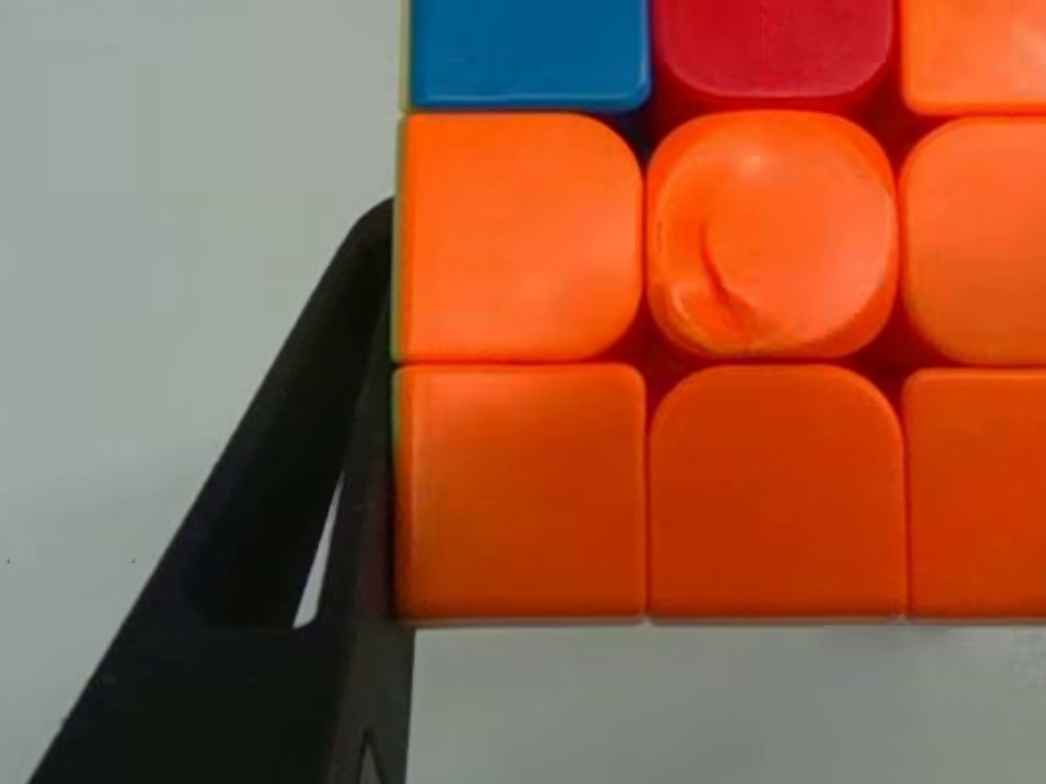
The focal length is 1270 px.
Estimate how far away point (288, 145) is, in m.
0.304
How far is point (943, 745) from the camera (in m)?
0.276
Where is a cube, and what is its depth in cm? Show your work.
Pixel: (771, 251)
Opposite edges: (648, 236), (898, 236)
Size in the image = 898 - 648 = 250 px
Real size ≈ 2.0 cm
Depth = focal length · real size / size in the image = 1270 · 2.0 / 250 = 10.2 cm
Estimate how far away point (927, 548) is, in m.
0.099
